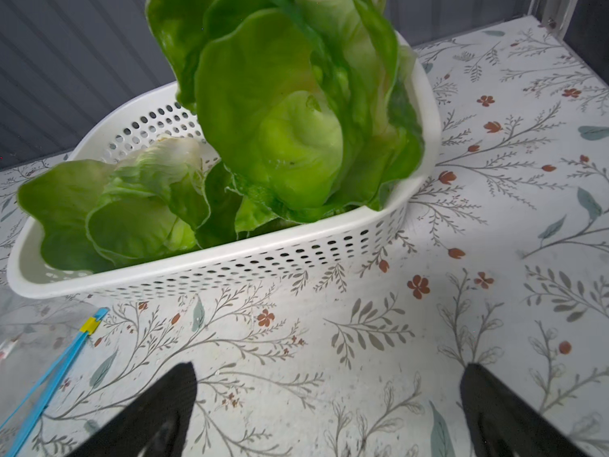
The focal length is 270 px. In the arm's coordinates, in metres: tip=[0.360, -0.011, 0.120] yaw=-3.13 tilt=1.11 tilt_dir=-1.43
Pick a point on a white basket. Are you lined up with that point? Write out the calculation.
White basket: pixel (309, 247)
Where the gripper would land if it went straight down: (371, 407)
Error right in the image ~ -0.025 m
Error up in the image ~ 0.075 m
Image right, in the arm's axes = (cos(yaw), sin(yaw)) = (cos(-3.13), sin(-3.13)) = (-1.000, -0.012)
Image up, in the arm's axes = (-sin(yaw), cos(yaw)) = (0.012, -1.000)
Move = error right * image right + error up * image up = -0.025 * (-1.000, -0.012) + 0.075 * (0.012, -1.000) = (0.026, -0.075) m
Target = tip + move = (0.360, -0.011) + (0.026, -0.075) = (0.386, -0.086) m
Length of the move = sqrt(0.026**2 + (-0.075)**2) = 0.079 m
Lined up (within 0.02 m)? 0.079 >= 0.02, so no
